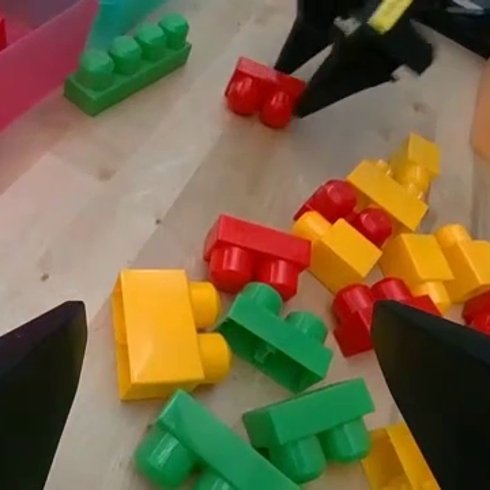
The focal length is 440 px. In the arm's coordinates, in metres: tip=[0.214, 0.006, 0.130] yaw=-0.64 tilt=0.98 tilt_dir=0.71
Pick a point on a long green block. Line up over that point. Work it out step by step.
Long green block: at (119, 70)
Spot straight below the gripper: (116, 440)
Offset right in the picture: about -0.026 m
Offset up in the picture: about 0.263 m
Picture right, in the arm's axes = (cos(yaw), sin(yaw)) = (cos(-0.64), sin(-0.64)) = (0.802, -0.597)
Picture up, in the arm's axes = (-sin(yaw), cos(yaw)) = (0.597, 0.802)
Move = offset right * picture right + offset up * picture up = -0.026 * (0.802, -0.597) + 0.263 * (0.597, 0.802) = (0.136, 0.226) m
New position = tip + move = (0.214, 0.006) + (0.136, 0.226) = (0.350, 0.232) m
Length of the move = sqrt(0.136^2 + 0.226^2) = 0.264 m
Lined up to begin with (within 0.02 m)? 0.264 >= 0.02, so no
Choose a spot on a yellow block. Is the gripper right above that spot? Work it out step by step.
Yellow block: at (173, 358)
Spot straight below the gripper: (116, 440)
Offset right in the picture: about 0.021 m
Offset up in the picture: about 0.036 m
Picture right, in the arm's axes = (cos(yaw), sin(yaw)) = (cos(-0.64), sin(-0.64)) = (0.802, -0.597)
Picture up, in the arm's axes = (-sin(yaw), cos(yaw)) = (0.597, 0.802)
Move = offset right * picture right + offset up * picture up = 0.021 * (0.802, -0.597) + 0.036 * (0.597, 0.802) = (0.038, 0.016) m
New position = tip + move = (0.214, 0.006) + (0.038, 0.016) = (0.252, 0.022) m
Length of the move = sqrt(0.038^2 + 0.016^2) = 0.041 m
Lined up (within 0.02 m)? 0.041 >= 0.02, so no
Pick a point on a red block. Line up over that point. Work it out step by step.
Red block: at (252, 252)
Spot straight below the gripper: (116, 440)
Offset right in the picture: about 0.072 m
Offset up in the picture: about 0.110 m
Picture right, in the arm's axes = (cos(yaw), sin(yaw)) = (cos(-0.64), sin(-0.64)) = (0.802, -0.597)
Picture up, in the arm's axes = (-sin(yaw), cos(yaw)) = (0.597, 0.802)
Move = offset right * picture right + offset up * picture up = 0.072 * (0.802, -0.597) + 0.110 * (0.597, 0.802) = (0.123, 0.045) m
New position = tip + move = (0.214, 0.006) + (0.123, 0.045) = (0.337, 0.051) m
Length of the move = sqrt(0.123^2 + 0.045^2) = 0.131 m
Lined up to begin with (within 0.02 m)? 0.131 >= 0.02, so no
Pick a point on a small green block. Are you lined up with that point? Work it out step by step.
Small green block: at (279, 345)
Spot straight below the gripper: (116, 440)
Offset right in the picture: about 0.082 m
Offset up in the picture: about 0.049 m
Picture right, in the arm's axes = (cos(yaw), sin(yaw)) = (cos(-0.64), sin(-0.64)) = (0.802, -0.597)
Picture up, in the arm's axes = (-sin(yaw), cos(yaw)) = (0.597, 0.802)
Move = offset right * picture right + offset up * picture up = 0.082 * (0.802, -0.597) + 0.049 * (0.597, 0.802) = (0.095, -0.010) m
New position = tip + move = (0.214, 0.006) + (0.095, -0.010) = (0.309, -0.004) m
Length of the move = sqrt(0.095^2 + (-0.010)^2) = 0.096 m
Lined up (within 0.02 m)? 0.096 >= 0.02, so no
